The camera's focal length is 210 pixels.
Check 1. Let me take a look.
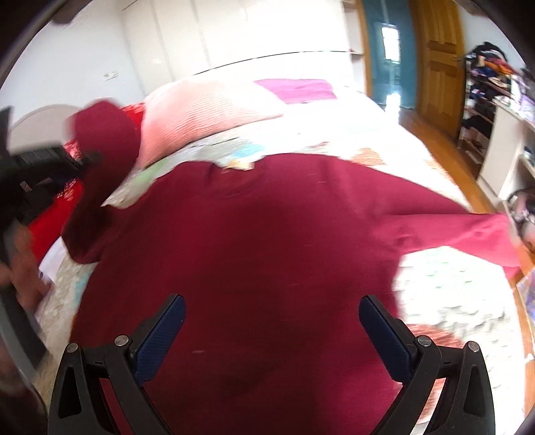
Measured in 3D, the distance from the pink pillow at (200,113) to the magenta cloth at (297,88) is 40.7 cm.
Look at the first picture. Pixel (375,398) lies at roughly 9.1 cm from the camera.
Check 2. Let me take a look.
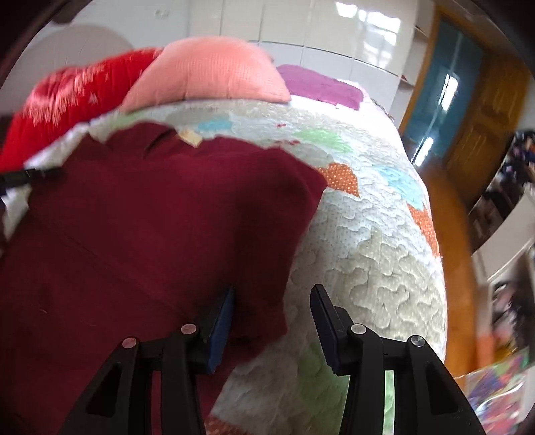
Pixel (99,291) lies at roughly 11.1 cm from the camera.
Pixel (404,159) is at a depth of 32.3 cm.
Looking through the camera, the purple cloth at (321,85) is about 52.2 cm away.
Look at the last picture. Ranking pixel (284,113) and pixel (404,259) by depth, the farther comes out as pixel (284,113).
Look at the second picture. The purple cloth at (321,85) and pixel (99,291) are 73.6 cm apart.
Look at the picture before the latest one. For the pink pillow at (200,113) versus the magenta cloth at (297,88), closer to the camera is the pink pillow.
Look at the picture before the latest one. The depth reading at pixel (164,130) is 40.7 cm.
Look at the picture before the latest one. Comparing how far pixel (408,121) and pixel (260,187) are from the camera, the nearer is pixel (260,187).
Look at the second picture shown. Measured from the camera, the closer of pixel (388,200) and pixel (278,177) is pixel (278,177).
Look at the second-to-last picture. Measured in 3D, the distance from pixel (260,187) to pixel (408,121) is 254.8 cm.
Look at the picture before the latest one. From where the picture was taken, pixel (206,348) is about 14.0 cm away.
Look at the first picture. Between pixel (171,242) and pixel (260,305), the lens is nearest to pixel (260,305).
